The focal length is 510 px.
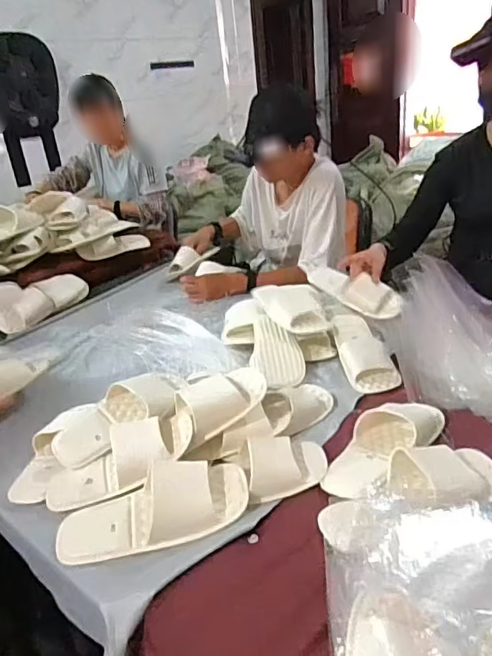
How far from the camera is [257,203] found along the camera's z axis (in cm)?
174.2

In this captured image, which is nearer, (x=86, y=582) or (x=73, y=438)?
(x=86, y=582)

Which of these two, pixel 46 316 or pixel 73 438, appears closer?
pixel 73 438

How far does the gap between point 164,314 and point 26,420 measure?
0.447 metres

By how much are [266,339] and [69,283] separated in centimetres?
72.0

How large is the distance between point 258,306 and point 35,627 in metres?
0.936

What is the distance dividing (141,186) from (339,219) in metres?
1.053

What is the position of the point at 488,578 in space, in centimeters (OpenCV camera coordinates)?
(25.5, 26.3, 53.2)

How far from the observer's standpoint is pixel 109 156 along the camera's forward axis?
223.8cm

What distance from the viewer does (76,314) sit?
1.455 metres

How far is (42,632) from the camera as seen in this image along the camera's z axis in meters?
1.215

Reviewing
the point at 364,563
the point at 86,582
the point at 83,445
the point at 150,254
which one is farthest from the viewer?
the point at 150,254

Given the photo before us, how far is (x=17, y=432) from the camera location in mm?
949

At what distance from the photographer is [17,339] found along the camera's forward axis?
1.333 metres

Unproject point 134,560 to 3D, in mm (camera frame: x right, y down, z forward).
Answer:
(-140, 292, 636)

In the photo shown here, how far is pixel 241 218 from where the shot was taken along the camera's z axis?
185.7 cm

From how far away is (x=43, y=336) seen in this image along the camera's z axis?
1338 millimetres

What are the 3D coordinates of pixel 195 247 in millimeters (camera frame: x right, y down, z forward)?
(-167, -262, 1654)

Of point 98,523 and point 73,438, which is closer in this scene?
point 98,523

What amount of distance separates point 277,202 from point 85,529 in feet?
4.008

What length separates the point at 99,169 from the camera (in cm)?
232.5

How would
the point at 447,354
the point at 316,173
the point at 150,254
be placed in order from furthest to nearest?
the point at 150,254, the point at 316,173, the point at 447,354

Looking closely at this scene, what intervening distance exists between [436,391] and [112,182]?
182.3cm
